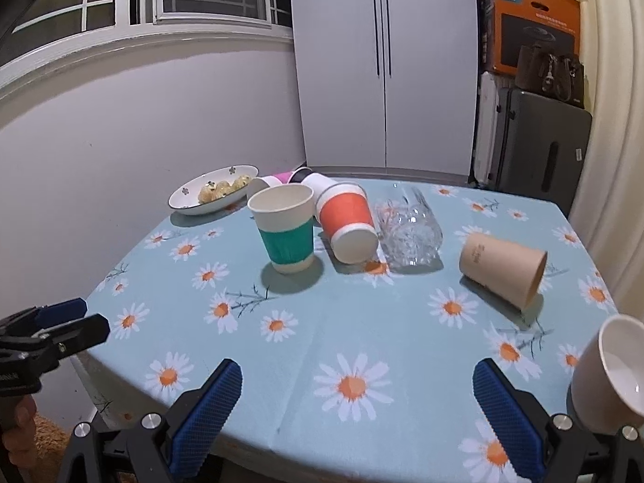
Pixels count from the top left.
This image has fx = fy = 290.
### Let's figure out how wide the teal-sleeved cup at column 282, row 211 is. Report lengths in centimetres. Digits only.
6.1

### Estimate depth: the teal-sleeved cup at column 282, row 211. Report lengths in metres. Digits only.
0.278

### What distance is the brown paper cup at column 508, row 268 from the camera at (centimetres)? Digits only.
25.5

